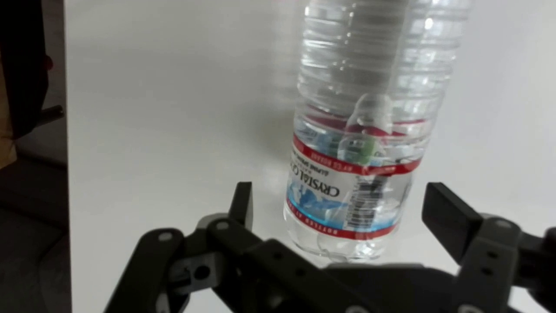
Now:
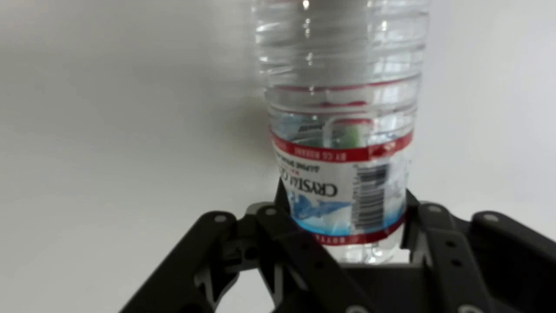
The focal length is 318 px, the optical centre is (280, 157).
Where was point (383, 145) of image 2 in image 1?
moved
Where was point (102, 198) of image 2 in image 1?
[193, 184]
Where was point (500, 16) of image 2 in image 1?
out of view
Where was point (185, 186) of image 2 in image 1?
[266, 179]
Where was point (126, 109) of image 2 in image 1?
[225, 108]
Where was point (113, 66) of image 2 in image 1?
[219, 70]
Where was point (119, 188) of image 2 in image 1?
[209, 177]
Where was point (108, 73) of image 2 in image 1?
[215, 76]
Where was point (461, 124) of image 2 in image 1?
[541, 139]
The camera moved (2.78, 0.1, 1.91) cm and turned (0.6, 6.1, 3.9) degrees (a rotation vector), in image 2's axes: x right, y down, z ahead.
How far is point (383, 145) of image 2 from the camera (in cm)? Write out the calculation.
Same point in image 1: it moved, so can't triangulate
Depth ≈ 11.8 cm
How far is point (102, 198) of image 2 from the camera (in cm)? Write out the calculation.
Same point in image 1: (193, 184)
Lens distortion: small
Corrected for the turn = (193, 184) rotated by (-0.6, -6.1, -3.9) degrees = (158, 196)
Shift in x = 158 - 102 = 56 px
Pixels from centre = 158 - 280 = -122 px
Depth = (focal length × move right - pixels from centre × move ahead) / shift = (318 × 2.78 - (-122) × 1.91) / 56 = (884.04 - (-233.02)) / 56 = 1117.06 / 56 = 19.9 cm
